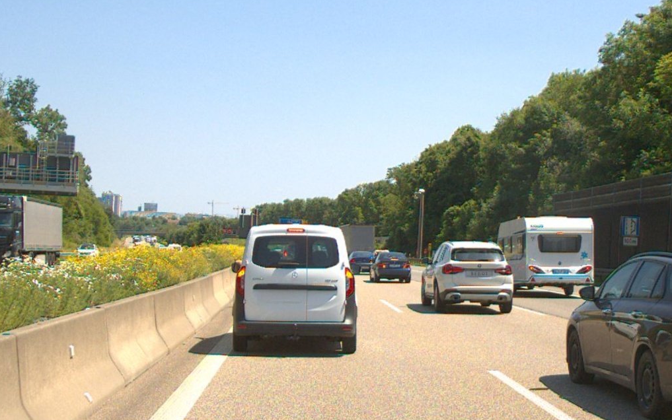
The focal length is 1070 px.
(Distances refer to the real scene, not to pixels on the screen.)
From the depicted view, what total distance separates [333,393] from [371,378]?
1486 millimetres

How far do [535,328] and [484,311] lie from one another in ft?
18.4

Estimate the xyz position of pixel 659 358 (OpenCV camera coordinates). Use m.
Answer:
(2.98, 1.30, 9.77)

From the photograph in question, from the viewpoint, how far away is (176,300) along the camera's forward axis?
667 inches

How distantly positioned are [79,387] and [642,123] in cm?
4664

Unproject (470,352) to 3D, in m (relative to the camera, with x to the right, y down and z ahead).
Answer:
(1.98, 2.02, 15.69)

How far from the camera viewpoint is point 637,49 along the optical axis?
6649 cm

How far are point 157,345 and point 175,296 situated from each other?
3.01 meters

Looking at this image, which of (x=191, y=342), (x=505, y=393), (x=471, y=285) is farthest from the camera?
(x=471, y=285)

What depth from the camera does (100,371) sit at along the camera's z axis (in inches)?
408

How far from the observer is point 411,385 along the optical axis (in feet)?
38.7

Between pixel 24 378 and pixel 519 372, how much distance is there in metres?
7.22

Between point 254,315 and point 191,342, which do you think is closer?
point 254,315

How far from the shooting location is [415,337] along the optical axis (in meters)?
18.3

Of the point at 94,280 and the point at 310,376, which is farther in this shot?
the point at 94,280

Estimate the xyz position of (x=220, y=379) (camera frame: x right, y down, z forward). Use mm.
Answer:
(-1320, 1842, 12109)

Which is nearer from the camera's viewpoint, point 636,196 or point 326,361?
point 326,361

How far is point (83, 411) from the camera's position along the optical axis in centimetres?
904

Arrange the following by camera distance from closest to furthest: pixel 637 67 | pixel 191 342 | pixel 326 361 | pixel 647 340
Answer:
pixel 647 340, pixel 326 361, pixel 191 342, pixel 637 67

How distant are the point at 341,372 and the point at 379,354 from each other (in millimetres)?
2248

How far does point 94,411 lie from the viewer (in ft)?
31.0

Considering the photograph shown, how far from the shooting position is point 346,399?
1061cm

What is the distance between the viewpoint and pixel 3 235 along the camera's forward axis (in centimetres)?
5661
